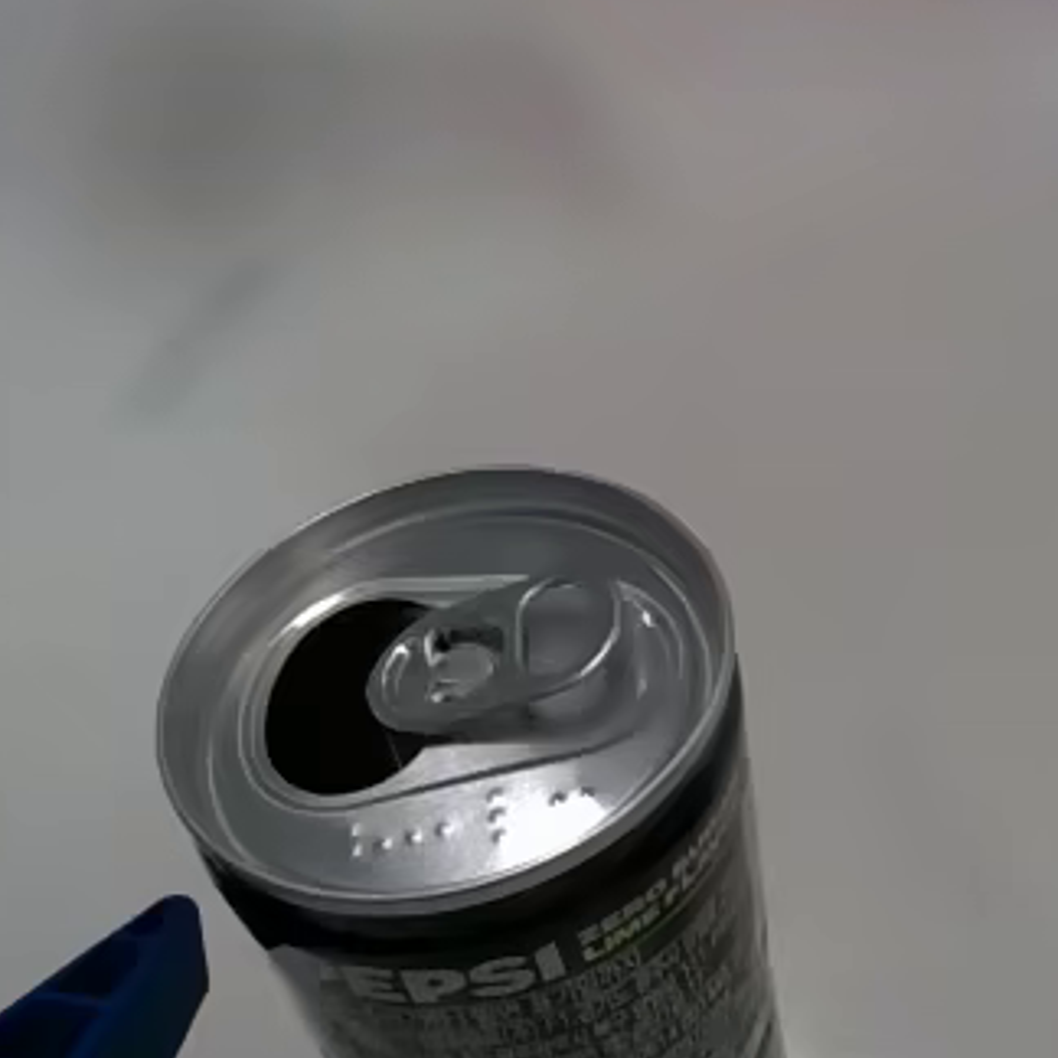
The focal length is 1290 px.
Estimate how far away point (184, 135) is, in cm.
45.6
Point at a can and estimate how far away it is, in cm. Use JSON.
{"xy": [497, 804], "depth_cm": 10.4}
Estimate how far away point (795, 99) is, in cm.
43.2
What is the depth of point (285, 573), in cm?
12.5
